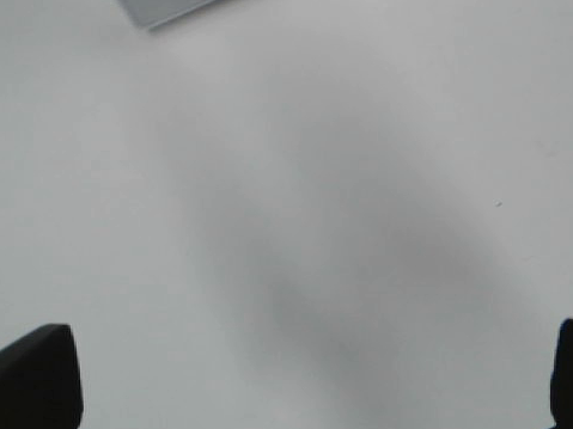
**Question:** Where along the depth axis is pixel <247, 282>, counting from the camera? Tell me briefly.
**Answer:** 0.356 m from the camera.

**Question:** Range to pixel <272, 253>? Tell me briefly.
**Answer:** That's 0.358 m.

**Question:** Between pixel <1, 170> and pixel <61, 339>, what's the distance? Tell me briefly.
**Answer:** They're about 0.306 m apart.

